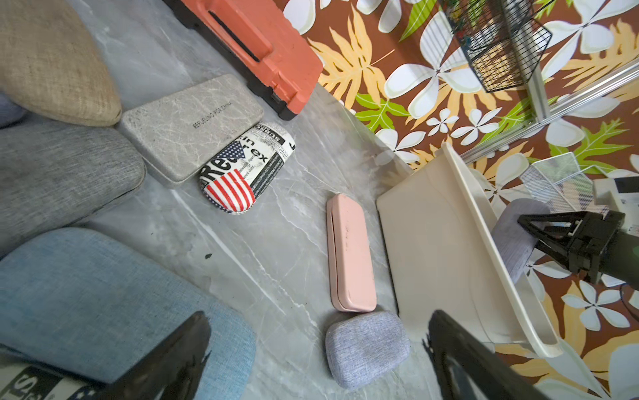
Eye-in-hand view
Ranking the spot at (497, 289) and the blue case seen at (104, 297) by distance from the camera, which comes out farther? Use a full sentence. When the spot at (497, 289) and the blue case seen at (104, 297) are compared by camera distance, the farther is the spot at (497, 289).
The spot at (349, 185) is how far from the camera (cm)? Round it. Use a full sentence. Seen from the camera, the spot at (349, 185) lies at a depth of 46 centimetres.
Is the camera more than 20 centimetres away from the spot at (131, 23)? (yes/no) yes
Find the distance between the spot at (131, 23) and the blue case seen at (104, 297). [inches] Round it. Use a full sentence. The straight-line distance between the spot at (131, 23) and the blue case seen at (104, 297) is 11 inches.
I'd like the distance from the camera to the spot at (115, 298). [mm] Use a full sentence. The spot at (115, 298) sits 132 millimetres from the camera.
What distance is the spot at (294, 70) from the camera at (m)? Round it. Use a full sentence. Measured from the camera, the spot at (294, 70) is 0.37 metres away.
